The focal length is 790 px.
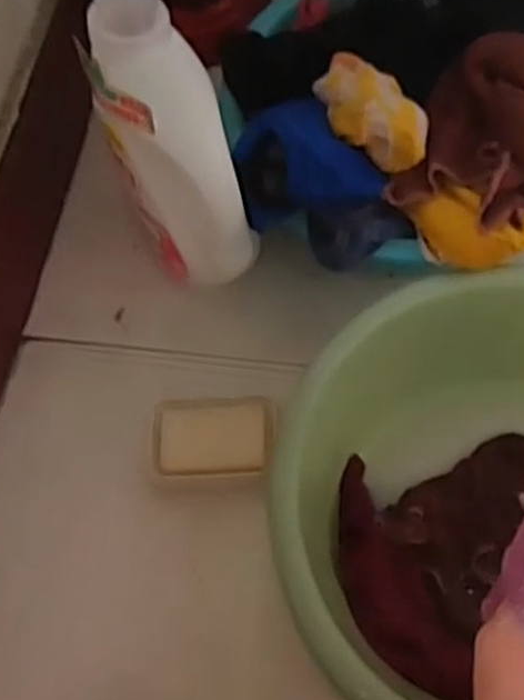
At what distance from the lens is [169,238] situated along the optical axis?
0.716 meters

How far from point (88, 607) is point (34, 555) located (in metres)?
0.069

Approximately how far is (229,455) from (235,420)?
0.103ft

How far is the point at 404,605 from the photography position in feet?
2.059

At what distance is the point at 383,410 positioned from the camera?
0.690 metres

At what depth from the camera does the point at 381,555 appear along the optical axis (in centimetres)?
64.0

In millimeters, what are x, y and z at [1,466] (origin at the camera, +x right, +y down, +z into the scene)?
(-242, 108, 761)

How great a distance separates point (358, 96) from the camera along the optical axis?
0.626 meters

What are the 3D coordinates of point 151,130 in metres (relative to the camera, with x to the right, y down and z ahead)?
(-0.083, -0.167, 0.607)

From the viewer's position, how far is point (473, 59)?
63.0 centimetres

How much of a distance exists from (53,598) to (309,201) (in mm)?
412

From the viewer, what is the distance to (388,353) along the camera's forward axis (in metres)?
0.649

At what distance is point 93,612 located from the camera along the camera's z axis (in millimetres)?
710

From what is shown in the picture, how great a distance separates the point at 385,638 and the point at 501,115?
1.400 ft

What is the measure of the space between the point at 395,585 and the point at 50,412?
0.365 m

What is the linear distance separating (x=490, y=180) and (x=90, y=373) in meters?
0.418

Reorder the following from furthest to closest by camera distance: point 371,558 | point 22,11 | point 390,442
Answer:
point 22,11 > point 390,442 > point 371,558

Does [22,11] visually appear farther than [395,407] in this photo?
Yes

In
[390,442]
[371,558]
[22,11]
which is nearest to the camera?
[371,558]

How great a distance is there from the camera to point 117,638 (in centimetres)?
69.7

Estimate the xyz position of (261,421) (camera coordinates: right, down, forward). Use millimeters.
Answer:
(0, 65, 720)

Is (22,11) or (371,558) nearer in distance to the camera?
(371,558)
